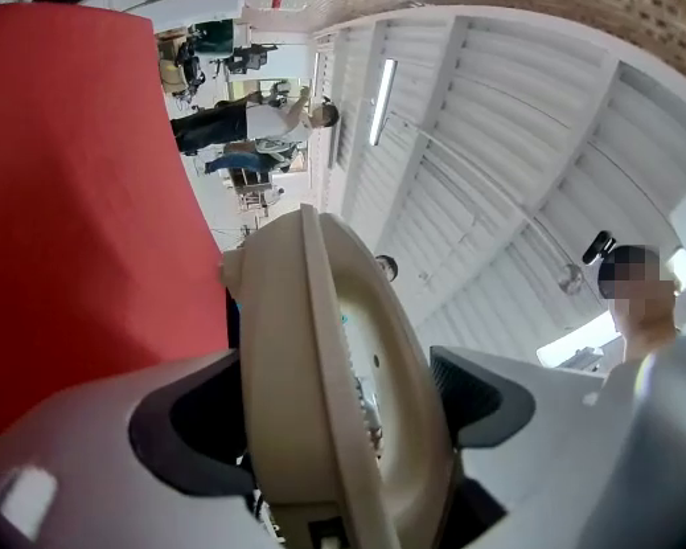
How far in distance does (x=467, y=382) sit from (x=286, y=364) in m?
0.06

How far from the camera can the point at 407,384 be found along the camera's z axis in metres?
0.07

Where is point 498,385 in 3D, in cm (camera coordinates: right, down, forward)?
(4.6, 3.4, 4.7)

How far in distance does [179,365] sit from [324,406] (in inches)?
2.09

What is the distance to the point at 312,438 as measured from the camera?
4.8 cm

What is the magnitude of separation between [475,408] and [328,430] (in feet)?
0.16

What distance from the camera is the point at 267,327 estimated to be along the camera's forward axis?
2.59 inches

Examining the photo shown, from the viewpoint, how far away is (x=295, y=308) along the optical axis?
69 mm

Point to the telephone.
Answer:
[309, 373]

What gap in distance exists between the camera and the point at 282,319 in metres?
0.07

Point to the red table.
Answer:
(48, 214)

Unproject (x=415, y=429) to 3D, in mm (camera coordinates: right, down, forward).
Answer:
(27, 58, 63)

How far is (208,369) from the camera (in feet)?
0.19

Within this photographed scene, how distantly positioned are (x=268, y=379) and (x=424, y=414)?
5.7 centimetres

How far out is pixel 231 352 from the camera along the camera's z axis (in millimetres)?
73

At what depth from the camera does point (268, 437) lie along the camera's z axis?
0.05 metres
